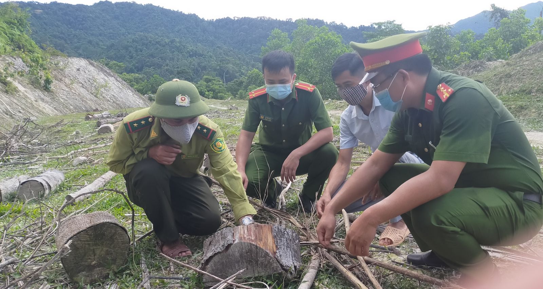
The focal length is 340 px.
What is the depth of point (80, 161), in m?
6.133
